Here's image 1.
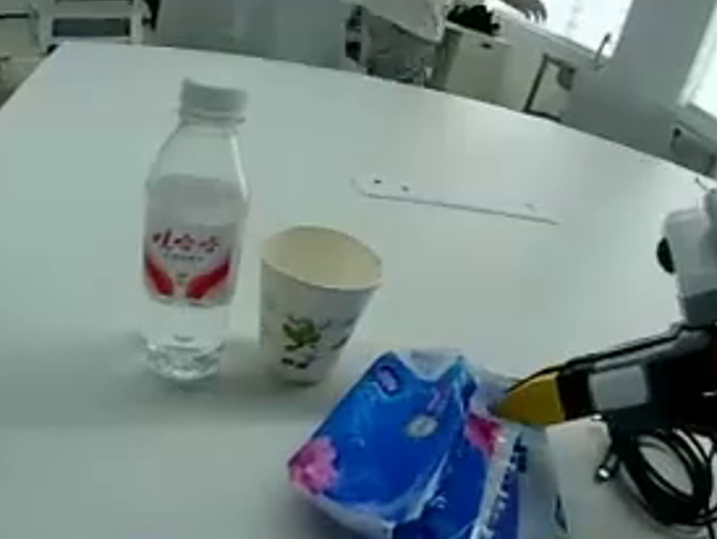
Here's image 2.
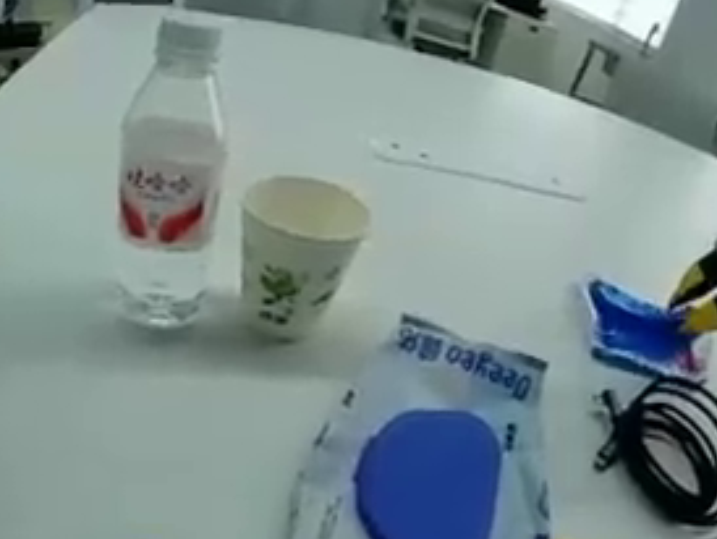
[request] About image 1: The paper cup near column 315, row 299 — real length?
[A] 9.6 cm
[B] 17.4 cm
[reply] [A]
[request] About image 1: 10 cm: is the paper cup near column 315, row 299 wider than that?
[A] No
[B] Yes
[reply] [A]
